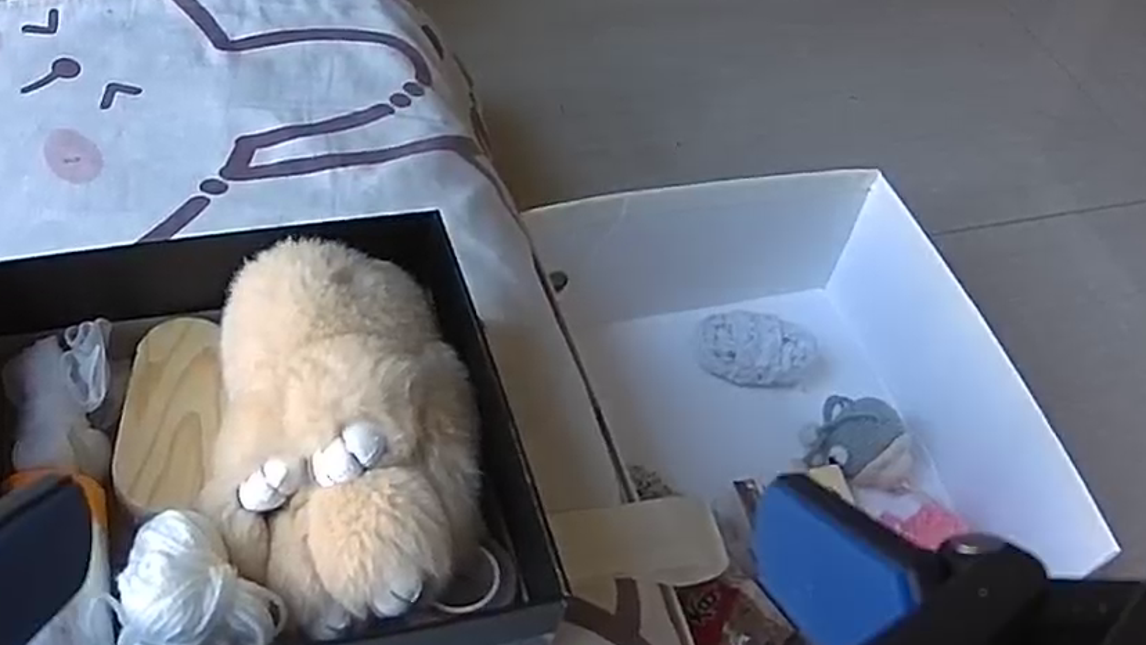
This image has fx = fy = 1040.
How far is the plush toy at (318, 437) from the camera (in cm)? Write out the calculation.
True span ~ 9.3 cm
Edge pixels: (211, 443), (478, 429)
Span in the image = sqrt((478 - 211)**2 + (443 - 429)**2) = 267 px
Distance = focal length * true span / span in the image = 1040 * 9.3 / 267 = 36.2 cm
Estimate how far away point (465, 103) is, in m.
0.609
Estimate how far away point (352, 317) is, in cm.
36.4
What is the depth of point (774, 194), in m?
0.634
